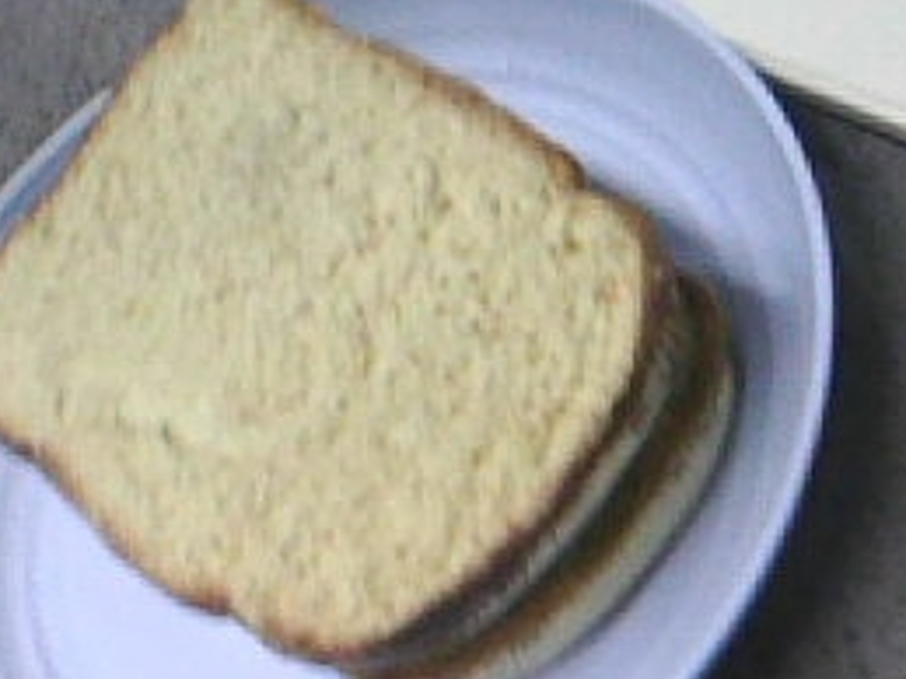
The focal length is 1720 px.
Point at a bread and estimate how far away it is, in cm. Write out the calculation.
Location: (327, 337)
Edge pixels: (151, 576), (501, 108)
Span in the image = √((501 - 151)² + (576 - 108)²) = 584 px
Physical span ≈ 10.6 cm
Distance = focal length × physical span / span in the image = 1720 × 10.6 / 584 = 31.2 cm
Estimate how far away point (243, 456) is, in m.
0.31
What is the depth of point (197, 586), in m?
0.31
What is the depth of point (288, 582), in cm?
30.1
